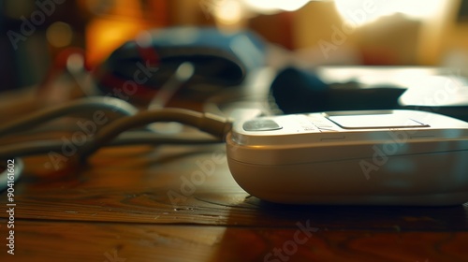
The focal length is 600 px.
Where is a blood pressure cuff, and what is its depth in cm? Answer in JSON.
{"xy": [180, 50], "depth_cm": 52.4}
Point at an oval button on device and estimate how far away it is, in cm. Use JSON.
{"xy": [261, 125], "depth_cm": 27.6}
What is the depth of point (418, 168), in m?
0.259
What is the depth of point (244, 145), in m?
0.265
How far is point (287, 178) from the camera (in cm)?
26.0
